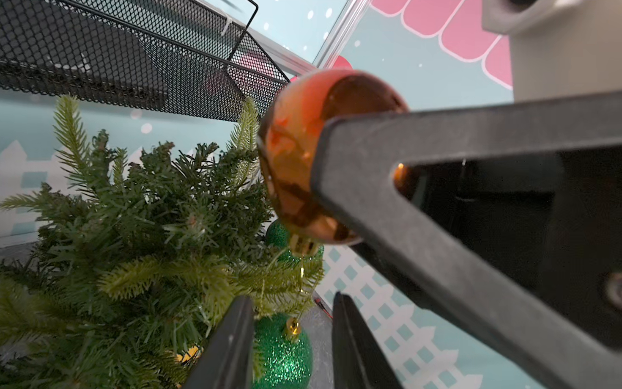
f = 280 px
Prompt: How far back from the lens is the surface at (29, 160)?
a: 106.7 cm
b: 62.4 cm
c: 36.5 cm
Response: c: 36.5 cm

Prompt: Estimate the real-world distance between the surface at (222, 177) and the surface at (29, 160).
a: 38.4 cm
b: 8.0 cm
c: 17.5 cm
Response: a: 38.4 cm

Prompt: 3 cm: is the surface at (208, 370) farther than that from the camera?
a: Yes
b: No
Response: a: Yes

Prompt: Camera distance of the surface at (437, 55)?
a: 62.1 cm
b: 34.5 cm
Response: a: 62.1 cm

Prompt: What's farther from the viewpoint: the surface at (300, 350) or the surface at (365, 26)?
a: the surface at (365, 26)
b: the surface at (300, 350)
Response: a: the surface at (365, 26)

Prompt: Can you tell how far the surface at (222, 177) is from the camera?
a: 33.3 cm
b: 18.7 cm
c: 10.5 cm
Response: b: 18.7 cm

Prompt: What distance is the surface at (177, 309) from the camera at?
a: 28.2 cm
b: 6.7 cm
c: 10.8 cm
d: 17.5 cm
Response: d: 17.5 cm

